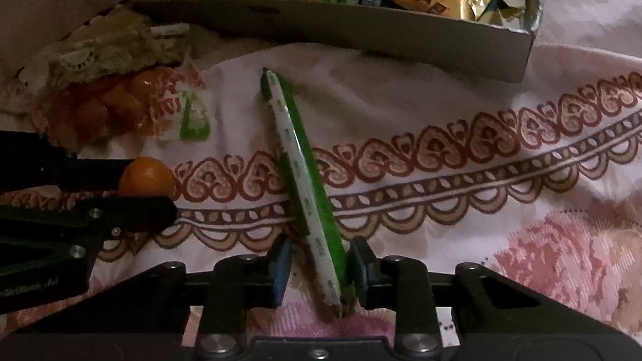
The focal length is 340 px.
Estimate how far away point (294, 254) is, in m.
0.163
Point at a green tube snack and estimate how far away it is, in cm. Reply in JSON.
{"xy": [298, 169], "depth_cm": 16.7}
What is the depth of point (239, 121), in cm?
20.2
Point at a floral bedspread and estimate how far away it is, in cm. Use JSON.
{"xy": [551, 181], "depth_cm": 16.3}
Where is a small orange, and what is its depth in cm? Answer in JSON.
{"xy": [145, 177], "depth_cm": 16.1}
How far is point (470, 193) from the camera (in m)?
0.174
